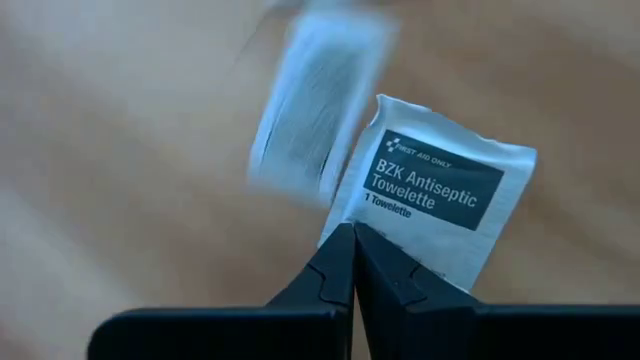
Question: What's the distance to the antiseptic towelette seen at <429, 201> from the camera position? Tell me briefly.
Answer: The estimated depth of the antiseptic towelette seen at <429, 201> from the camera is 11.3 cm.

Question: How far do you reckon pixel <372, 158> is from the antiseptic towelette seen at <429, 201>? Tell me briefly.
Answer: Going straight from pixel <372, 158> to the antiseptic towelette seen at <429, 201> covers 2.5 cm.

Question: Work out how far pixel <451, 117> is from pixel <334, 240>. Tell me briefly.
Answer: Straight-line distance, pixel <451, 117> to pixel <334, 240>: 6.6 cm.

Question: So how far is pixel <435, 199> from pixel <416, 20>? Tell me briefly.
Answer: The real-world distance between pixel <435, 199> and pixel <416, 20> is approximately 6.6 cm.

